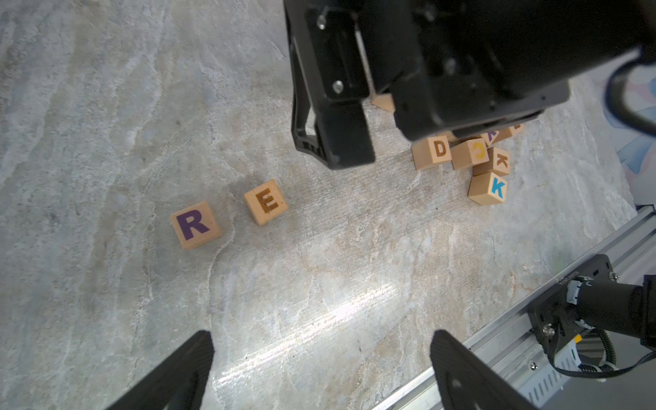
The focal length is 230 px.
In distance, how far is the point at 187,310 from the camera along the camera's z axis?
0.206 meters

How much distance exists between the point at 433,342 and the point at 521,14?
107mm

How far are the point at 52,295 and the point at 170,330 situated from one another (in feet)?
0.295

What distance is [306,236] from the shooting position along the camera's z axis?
245mm

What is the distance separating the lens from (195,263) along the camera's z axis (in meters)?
0.212

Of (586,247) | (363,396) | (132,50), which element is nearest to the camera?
(132,50)

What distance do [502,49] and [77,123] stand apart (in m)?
0.295

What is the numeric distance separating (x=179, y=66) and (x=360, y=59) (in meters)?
0.223

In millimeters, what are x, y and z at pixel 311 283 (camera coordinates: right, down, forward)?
(-12, 74, 242)

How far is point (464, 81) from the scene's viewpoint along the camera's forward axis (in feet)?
0.250

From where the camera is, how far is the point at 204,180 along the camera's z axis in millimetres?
222

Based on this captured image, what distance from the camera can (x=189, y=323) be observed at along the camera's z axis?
0.206 metres

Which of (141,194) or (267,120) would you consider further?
(267,120)

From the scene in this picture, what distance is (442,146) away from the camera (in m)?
0.275

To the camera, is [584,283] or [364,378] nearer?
[364,378]

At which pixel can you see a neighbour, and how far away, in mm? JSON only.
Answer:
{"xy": [468, 154], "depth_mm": 291}

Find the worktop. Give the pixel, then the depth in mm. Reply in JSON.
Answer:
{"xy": [106, 106], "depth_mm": 204}

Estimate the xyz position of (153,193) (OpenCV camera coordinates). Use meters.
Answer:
(-0.154, -0.012, 0.208)

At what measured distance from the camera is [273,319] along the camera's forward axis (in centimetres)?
22.7
